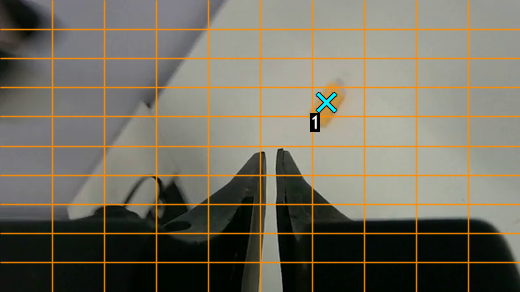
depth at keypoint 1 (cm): 35.9
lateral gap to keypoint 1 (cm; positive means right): 5.0
